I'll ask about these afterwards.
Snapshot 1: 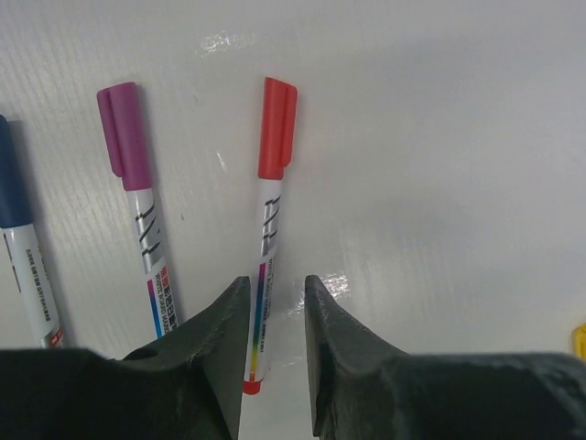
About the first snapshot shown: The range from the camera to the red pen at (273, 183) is 150 mm.
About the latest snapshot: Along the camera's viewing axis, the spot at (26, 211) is 139 mm out.
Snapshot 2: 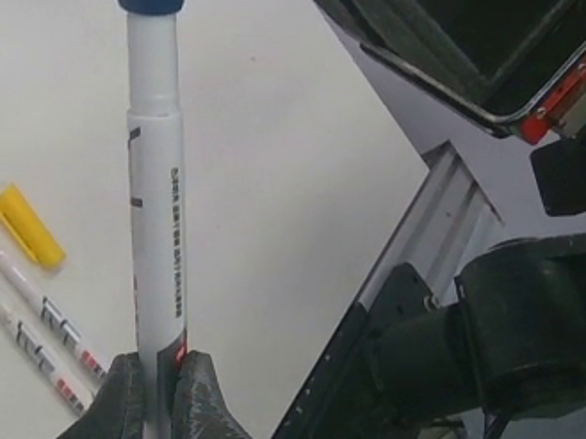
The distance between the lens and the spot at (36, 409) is 271 mm.
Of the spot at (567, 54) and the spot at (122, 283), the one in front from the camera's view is the spot at (567, 54).
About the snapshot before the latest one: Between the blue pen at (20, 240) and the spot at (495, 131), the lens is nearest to the blue pen at (20, 240).
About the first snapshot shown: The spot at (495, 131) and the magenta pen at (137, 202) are 165 mm apart.
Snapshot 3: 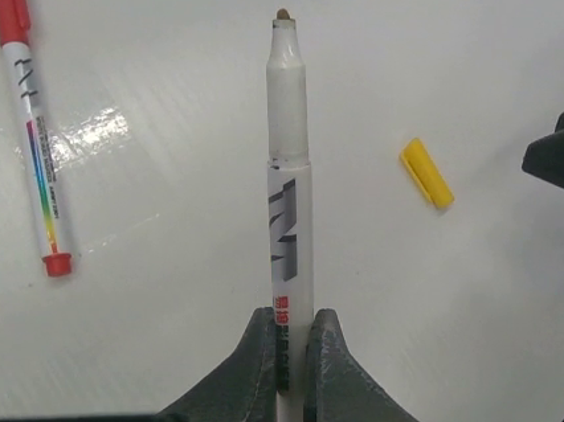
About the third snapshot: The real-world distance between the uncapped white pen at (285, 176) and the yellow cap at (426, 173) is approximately 190 mm.
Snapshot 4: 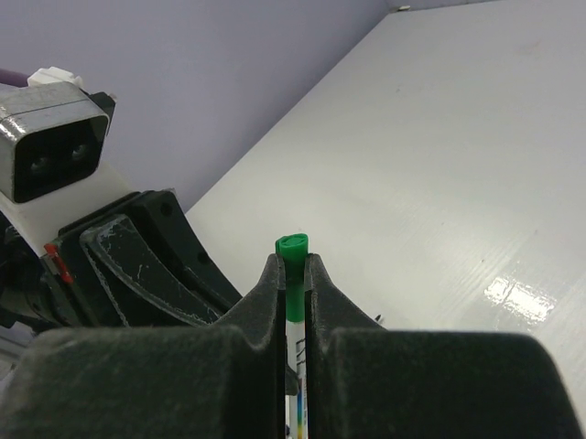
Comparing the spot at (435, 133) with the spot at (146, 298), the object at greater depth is the spot at (435, 133).
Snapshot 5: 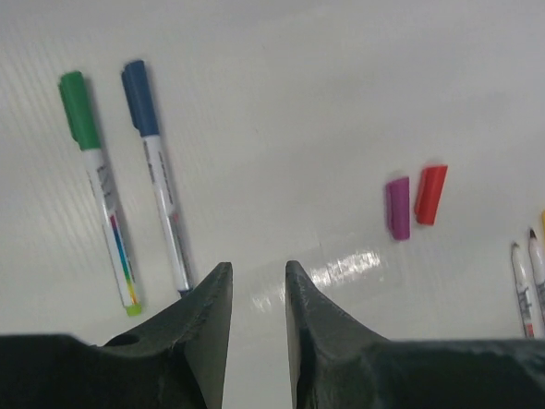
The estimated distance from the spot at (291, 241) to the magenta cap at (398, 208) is 73 mm.
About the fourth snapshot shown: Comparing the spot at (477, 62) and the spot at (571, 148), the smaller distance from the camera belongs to the spot at (571, 148).
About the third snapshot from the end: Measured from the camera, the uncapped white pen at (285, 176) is 110 mm away.
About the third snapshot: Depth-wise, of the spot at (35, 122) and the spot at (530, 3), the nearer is the spot at (35, 122).
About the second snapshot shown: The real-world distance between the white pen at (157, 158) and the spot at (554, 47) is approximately 74 mm.
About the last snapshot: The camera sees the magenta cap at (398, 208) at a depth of 233 mm.
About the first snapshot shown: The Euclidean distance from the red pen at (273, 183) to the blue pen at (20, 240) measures 102 mm.
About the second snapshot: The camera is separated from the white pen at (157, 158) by 111 mm.
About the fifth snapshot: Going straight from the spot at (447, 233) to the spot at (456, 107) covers 87 mm.
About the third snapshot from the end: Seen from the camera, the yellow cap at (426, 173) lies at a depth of 282 mm.
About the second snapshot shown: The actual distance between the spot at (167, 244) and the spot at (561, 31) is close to 79 mm.
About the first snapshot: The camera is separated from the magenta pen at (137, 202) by 142 mm.
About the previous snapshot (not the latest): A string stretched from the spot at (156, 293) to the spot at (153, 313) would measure 14 mm.
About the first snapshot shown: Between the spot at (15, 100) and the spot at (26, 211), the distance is 43 mm.
